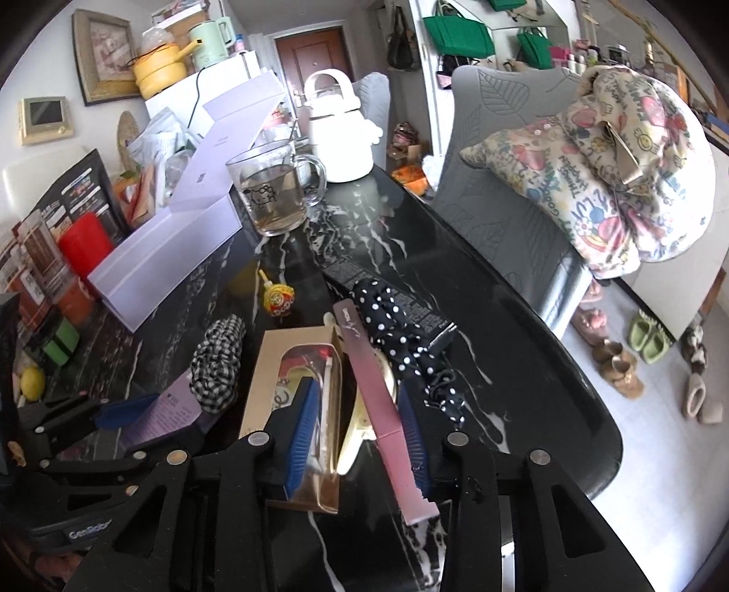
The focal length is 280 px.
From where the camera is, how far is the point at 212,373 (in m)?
0.154

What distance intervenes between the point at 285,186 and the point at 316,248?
0.284ft

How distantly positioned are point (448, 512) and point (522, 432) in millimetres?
60

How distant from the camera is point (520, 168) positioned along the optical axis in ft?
0.823

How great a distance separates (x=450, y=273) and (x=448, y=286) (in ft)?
0.059

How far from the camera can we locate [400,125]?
7.271 feet

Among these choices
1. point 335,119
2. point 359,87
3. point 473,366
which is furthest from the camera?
point 359,87

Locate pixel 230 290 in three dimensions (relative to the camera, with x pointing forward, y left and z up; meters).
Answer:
(0.276, 0.135, 0.022)

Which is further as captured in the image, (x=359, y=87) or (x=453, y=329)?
(x=359, y=87)

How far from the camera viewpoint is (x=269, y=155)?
0.262 meters

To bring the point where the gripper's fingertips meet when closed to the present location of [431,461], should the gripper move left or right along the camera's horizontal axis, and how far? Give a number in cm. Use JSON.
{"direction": "right", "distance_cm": 1.9}

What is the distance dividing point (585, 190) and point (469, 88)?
36.4 centimetres

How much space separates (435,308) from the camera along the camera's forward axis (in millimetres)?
206

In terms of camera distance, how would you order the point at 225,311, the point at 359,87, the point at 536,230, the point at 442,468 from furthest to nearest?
the point at 359,87
the point at 536,230
the point at 225,311
the point at 442,468

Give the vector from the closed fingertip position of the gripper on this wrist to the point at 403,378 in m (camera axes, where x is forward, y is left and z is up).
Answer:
(0.013, -0.022, 0.001)

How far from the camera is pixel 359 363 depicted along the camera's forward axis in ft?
0.469

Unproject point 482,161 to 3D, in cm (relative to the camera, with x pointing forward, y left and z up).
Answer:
(31.5, -16.8, 20.2)

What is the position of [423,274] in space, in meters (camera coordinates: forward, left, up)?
(0.236, -0.056, 0.031)

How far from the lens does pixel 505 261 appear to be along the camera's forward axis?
0.380 meters

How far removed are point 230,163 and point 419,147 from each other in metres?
2.227

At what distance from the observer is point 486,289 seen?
0.692 ft

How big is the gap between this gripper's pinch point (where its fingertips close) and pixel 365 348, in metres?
0.026

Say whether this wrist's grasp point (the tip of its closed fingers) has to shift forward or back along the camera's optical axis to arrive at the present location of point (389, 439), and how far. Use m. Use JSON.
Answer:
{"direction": "back", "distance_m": 0.019}

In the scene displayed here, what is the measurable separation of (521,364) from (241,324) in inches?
8.34

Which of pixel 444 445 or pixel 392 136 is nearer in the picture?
pixel 444 445

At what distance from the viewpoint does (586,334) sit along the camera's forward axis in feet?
2.875

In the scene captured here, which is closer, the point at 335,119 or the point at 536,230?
the point at 536,230
